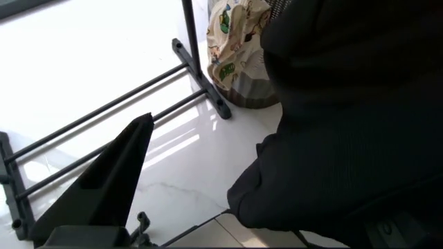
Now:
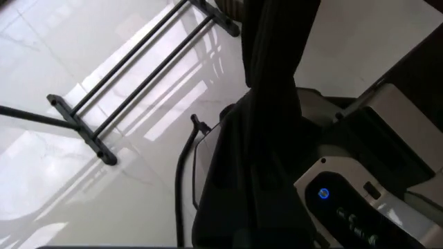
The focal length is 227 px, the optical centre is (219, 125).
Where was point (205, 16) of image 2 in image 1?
[198, 88]
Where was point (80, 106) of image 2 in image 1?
[22, 154]
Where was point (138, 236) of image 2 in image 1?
out of view
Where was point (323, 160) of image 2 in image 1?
out of view
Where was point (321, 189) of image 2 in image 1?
out of view
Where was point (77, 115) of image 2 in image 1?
[15, 162]
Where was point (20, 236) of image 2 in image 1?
out of view
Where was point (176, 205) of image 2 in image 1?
out of view
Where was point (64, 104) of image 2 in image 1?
[6, 146]
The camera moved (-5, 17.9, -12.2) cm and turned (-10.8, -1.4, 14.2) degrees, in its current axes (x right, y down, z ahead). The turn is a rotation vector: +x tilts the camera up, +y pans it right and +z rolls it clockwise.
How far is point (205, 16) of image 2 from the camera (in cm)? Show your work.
Same point in image 1: (198, 88)
Lens distortion: small
With the camera's turn undone = (198, 88) rotated by (10.8, 1.4, -14.2) degrees = (188, 49)
Parallax in y = 49 - 16 = 33 px
Pixels from centre = 49 - 125 = -76 px
Depth = (focal length × move down - pixels from centre × move ahead) / parallax = (227 × 17.9 - (-76) × (-12.2)) / 33 = (4063.3 - 927.2) / 33 = 3136.1 / 33 = 95.0 cm
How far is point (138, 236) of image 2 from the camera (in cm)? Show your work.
Same point in image 1: out of view, so can't triangulate
Depth ≈ 78.7 cm
